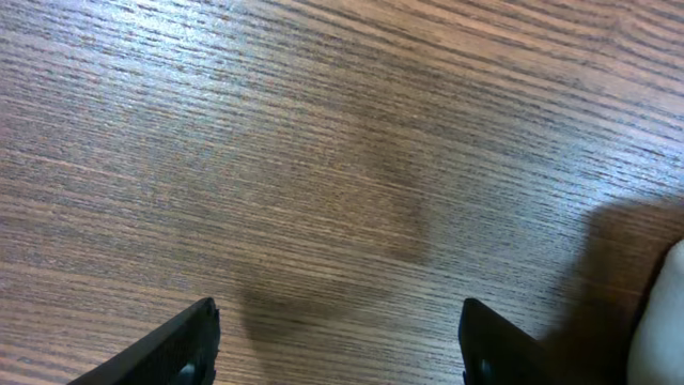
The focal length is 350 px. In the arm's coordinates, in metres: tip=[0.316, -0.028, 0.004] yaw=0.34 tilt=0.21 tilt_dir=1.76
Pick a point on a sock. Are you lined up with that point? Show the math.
Sock: pixel (656, 352)
Going straight down, the gripper lands at: (338, 286)
Gap right in the picture ≈ 0.110 m
Gap up in the picture ≈ -0.025 m
Picture right, in the arm's axes = (cos(yaw), sin(yaw)) = (cos(0.34), sin(0.34)) = (0.943, 0.333)
Picture up, in the arm's axes = (-sin(yaw), cos(yaw)) = (-0.333, 0.943)
Move = gap right × picture right + gap up × picture up = 0.110 × (0.943, 0.333) + (-0.025) × (-0.333, 0.943) = (0.112, 0.013) m
Target = tip + move = (0.316, -0.028) + (0.112, 0.013) = (0.428, -0.015) m
Length of the move = √(0.112² + 0.013²) = 0.113 m
Lined up (within 0.02 m)? 0.113 ≥ 0.02, so no
